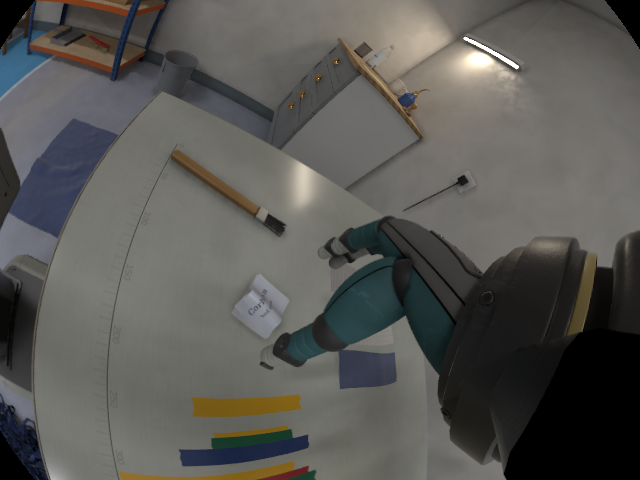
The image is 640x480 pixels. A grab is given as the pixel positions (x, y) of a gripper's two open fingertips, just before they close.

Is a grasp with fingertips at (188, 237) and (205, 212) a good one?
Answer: No

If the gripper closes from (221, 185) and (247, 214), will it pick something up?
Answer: No

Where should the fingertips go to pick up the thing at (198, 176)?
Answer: [[221, 205], [233, 185]]

